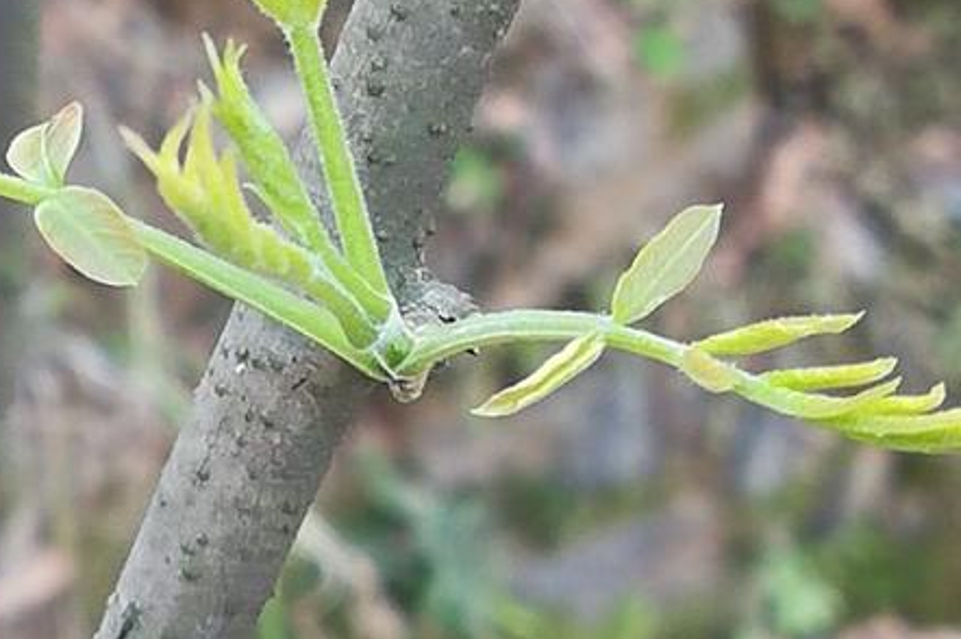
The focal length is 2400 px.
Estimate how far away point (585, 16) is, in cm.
86.9
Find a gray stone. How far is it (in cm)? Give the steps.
Pixel: (629, 564)
Endpoints: (514, 594), (720, 540)
Size in pixels = √((720 - 514)² + (594 - 540)²) = 213 px
Real size ≈ 8.1 cm
Distance from the camera = focal length · real size / size in pixels = 2400 · 8.1 / 213 = 91.3 cm
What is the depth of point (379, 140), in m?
0.31
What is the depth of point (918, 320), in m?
0.97
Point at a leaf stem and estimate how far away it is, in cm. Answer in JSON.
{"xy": [325, 122], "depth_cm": 29.1}
